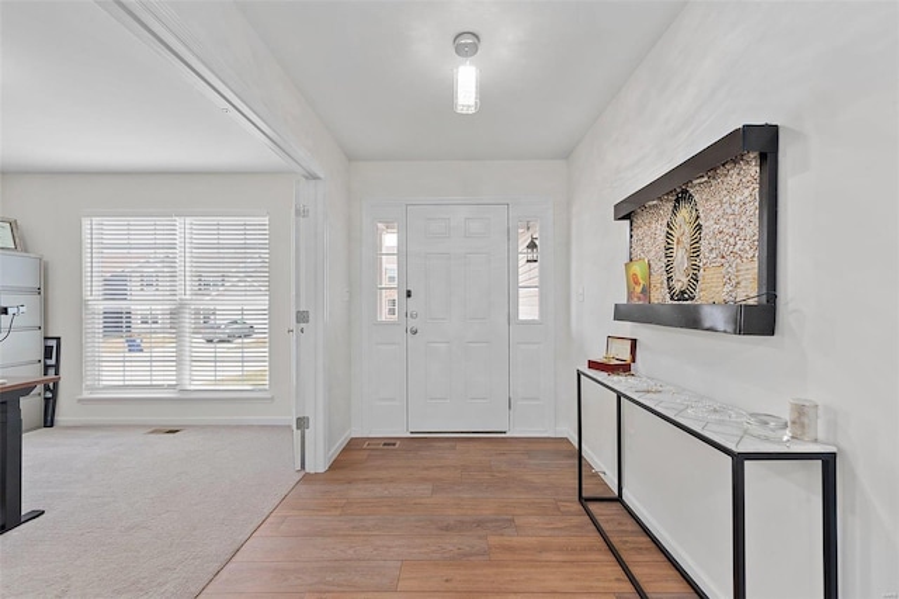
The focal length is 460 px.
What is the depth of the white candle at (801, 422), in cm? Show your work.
Edges: (803, 398), (803, 441)
Physical span ~ 11.7 cm
Apparent span = 441 - 398 = 43 px
Depth = focal length * physical span / apparent span = 460 * 11.7 / 43 = 125.2 cm
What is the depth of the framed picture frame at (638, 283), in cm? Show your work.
Edges: (636, 259), (639, 303)
Physical span ~ 23.1 cm
Apparent span = sqrt((639 - 636)**2 + (303 - 259)**2) = 44 px
Depth = focal length * physical span / apparent span = 460 * 23.1 / 44 = 241.5 cm
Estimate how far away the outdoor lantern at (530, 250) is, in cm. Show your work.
Edges: (531, 234), (532, 263)
Physical span ~ 25.4 cm
Apparent span = sqrt((532 - 531)**2 + (263 - 234)**2) = 29 px
Depth = focal length * physical span / apparent span = 460 * 25.4 / 29 = 402.9 cm
